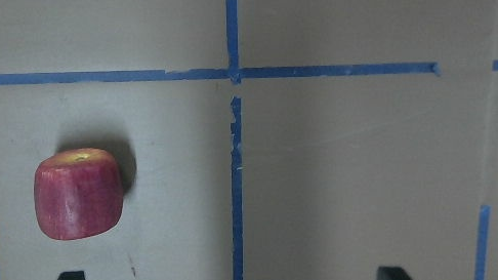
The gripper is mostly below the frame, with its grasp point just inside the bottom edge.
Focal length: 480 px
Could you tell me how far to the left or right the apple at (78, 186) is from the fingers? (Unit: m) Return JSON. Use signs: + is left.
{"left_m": 0.105}
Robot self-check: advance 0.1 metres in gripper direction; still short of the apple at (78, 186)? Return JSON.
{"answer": true}
